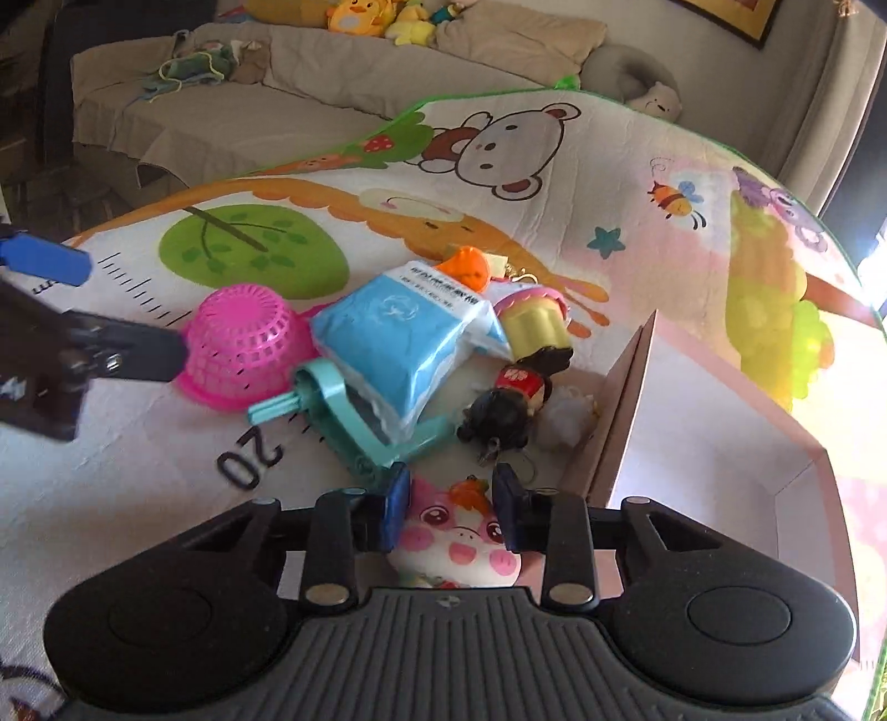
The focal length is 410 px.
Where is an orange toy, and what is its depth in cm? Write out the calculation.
Position in the image: (472, 267)
Edges: (451, 255), (490, 278)
Apparent size = √((490 − 451)² + (278 − 255)²) = 45 px
True size ≈ 3.2 cm
Depth = focal length × true size / apparent size = 410 × 3.2 / 45 = 29.2 cm
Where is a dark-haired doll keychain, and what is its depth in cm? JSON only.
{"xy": [505, 405], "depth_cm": 20.6}
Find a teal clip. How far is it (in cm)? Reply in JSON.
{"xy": [333, 411], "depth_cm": 17.5}
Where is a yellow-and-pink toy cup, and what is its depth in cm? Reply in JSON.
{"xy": [538, 328], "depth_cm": 25.0}
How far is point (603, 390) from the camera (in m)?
0.272
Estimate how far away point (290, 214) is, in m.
0.330
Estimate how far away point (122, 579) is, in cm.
4.7
